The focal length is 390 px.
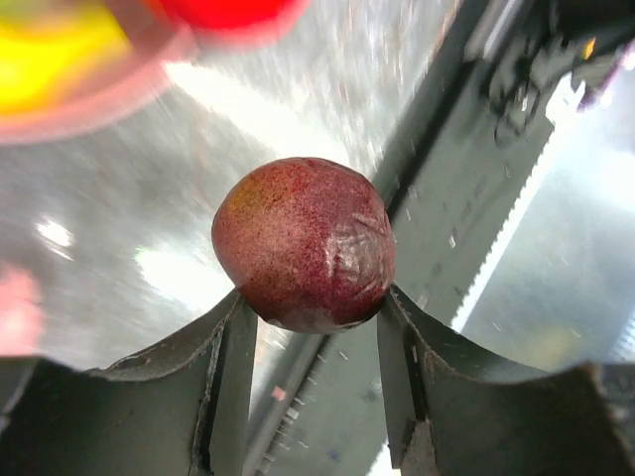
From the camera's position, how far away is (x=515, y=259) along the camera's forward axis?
0.37m

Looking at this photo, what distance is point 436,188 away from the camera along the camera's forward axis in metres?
0.30

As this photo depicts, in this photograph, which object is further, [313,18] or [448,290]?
[448,290]

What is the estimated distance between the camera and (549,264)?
0.40 m

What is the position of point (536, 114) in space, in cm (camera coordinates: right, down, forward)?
(18.1, -10.7, 32.7)

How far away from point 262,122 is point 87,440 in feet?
0.69

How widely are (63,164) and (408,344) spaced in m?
0.19

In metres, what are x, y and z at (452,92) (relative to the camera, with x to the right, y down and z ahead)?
(0.099, -0.112, 0.294)

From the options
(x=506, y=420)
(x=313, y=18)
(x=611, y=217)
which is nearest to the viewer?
(x=506, y=420)

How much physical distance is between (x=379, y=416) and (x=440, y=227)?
0.558 ft

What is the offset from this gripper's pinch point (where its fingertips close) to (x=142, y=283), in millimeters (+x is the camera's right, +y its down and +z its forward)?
(-102, 6, 72)

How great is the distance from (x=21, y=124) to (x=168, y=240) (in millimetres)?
89

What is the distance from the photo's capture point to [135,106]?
19.9cm

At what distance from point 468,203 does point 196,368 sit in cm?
29.3

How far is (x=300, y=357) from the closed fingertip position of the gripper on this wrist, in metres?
0.16

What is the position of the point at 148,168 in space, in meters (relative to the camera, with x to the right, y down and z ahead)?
(-0.094, -0.039, 0.208)

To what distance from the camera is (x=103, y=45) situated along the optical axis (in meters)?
0.17

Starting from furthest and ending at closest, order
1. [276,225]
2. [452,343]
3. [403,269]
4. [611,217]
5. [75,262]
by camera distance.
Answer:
[611,217], [403,269], [75,262], [276,225], [452,343]

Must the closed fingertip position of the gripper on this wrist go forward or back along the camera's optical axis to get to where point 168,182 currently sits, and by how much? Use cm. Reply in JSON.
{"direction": "forward", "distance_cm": 6.5}

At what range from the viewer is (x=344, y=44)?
24.2cm

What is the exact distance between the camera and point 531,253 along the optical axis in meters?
0.38

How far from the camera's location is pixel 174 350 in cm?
8.1

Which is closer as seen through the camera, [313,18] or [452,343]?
[452,343]

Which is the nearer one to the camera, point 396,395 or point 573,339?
point 396,395

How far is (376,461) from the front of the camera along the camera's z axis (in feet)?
1.14

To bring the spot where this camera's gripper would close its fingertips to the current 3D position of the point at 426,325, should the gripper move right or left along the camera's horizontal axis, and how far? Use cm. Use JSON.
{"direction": "right", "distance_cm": 2.7}

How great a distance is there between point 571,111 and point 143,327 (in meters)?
0.39
